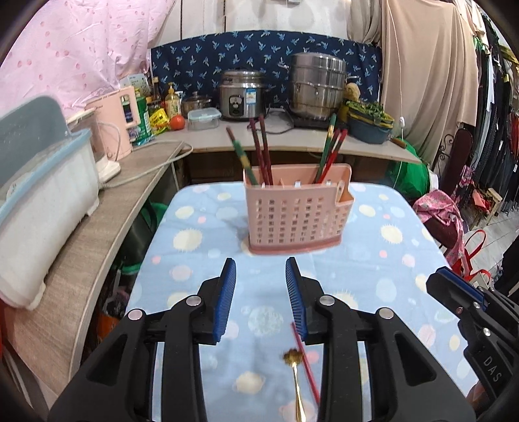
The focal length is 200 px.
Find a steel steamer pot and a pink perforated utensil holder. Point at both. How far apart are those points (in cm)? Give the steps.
Steel steamer pot: at (316, 88), depth: about 72.2 cm
Pink perforated utensil holder: at (292, 214), depth: about 30.7 cm
Difference across the image: about 57.0 cm
Depth difference = 72.2 - 30.7 = 41.5 cm
Total distance = sqrt(difference across the image^2 + depth difference^2) = sqrt(57.0^2 + 41.5^2) = 70.5 cm
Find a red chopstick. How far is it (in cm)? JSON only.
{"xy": [307, 367], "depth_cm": 20.4}
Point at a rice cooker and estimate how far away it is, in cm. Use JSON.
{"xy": [242, 94], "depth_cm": 80.8}
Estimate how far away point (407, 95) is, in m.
0.844
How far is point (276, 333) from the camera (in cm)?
24.8
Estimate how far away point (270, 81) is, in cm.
102.3
